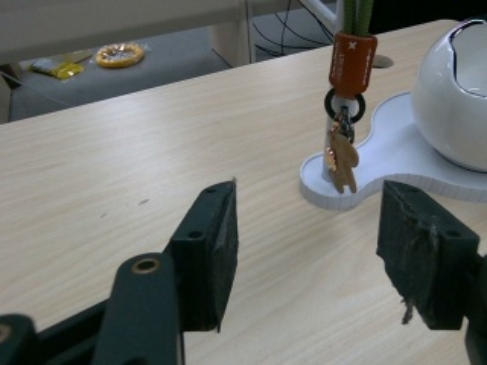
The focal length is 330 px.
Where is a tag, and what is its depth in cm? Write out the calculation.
Position in the image: (353, 49)
Edge pixels: (347, 97), (356, 37)
Span in the image = √((356 - 347)² + (97 - 37)²) = 61 px
Physical span ≈ 3.7 cm
Depth = focal length · physical span / span in the image = 330 · 3.7 / 61 = 20.0 cm
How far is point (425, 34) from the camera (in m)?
0.577
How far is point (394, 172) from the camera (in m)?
0.291
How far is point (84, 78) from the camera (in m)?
1.830
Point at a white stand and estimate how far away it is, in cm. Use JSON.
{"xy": [401, 158], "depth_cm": 30.4}
